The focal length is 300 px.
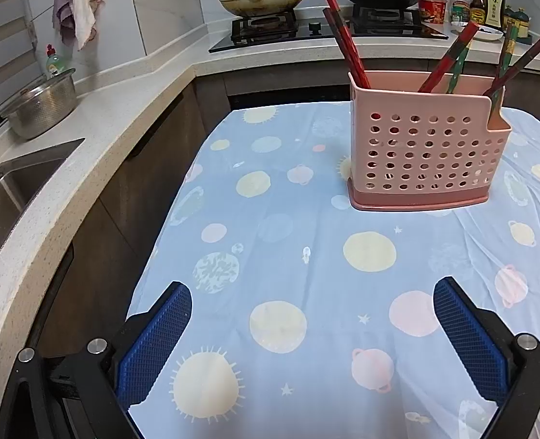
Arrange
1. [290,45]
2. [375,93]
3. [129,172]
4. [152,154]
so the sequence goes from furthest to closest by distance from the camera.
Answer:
[290,45]
[152,154]
[129,172]
[375,93]

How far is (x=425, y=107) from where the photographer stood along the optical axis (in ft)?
0.75

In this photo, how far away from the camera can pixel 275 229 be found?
33.0 centimetres

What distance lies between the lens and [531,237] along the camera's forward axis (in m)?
0.25

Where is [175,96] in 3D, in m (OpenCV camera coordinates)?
(-0.237, -0.291, 0.654)

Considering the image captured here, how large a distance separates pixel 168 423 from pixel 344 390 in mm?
148

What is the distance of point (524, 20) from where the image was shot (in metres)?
0.63

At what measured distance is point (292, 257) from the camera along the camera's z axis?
0.30 m

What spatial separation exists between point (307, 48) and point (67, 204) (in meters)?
0.66

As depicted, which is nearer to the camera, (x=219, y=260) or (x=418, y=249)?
(x=418, y=249)

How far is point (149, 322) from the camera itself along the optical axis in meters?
0.08

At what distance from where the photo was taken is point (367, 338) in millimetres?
227

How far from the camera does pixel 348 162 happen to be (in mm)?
391

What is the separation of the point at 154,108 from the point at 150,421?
56.0 cm

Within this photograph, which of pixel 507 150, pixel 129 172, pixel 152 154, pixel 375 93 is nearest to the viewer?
pixel 375 93

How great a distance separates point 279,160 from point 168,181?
0.35 meters

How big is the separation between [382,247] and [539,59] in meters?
0.94

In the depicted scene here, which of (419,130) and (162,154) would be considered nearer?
(419,130)

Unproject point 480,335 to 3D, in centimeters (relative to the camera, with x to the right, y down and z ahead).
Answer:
(5.8, 3.5, 6.4)

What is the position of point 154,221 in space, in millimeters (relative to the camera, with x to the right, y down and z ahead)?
(-248, 9, 603)

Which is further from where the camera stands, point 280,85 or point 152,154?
point 280,85

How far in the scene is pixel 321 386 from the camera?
0.21 m

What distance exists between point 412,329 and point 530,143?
42.9 cm
